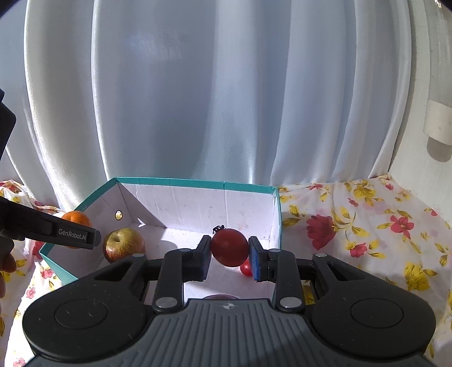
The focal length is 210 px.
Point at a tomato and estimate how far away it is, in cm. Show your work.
Location: (229, 247)
Edge pixels: (228, 266), (231, 228)
Span in the image = sqrt((231 - 228)^2 + (266 - 228)^2) = 38 px
Physical span ≈ 2.5 cm
Distance = focal length * physical span / span in the image = 210 * 2.5 / 38 = 13.8 cm
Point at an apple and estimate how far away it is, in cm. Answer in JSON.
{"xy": [124, 244], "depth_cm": 27.7}
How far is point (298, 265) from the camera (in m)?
0.086
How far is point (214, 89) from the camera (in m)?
0.340
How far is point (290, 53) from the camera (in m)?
0.310
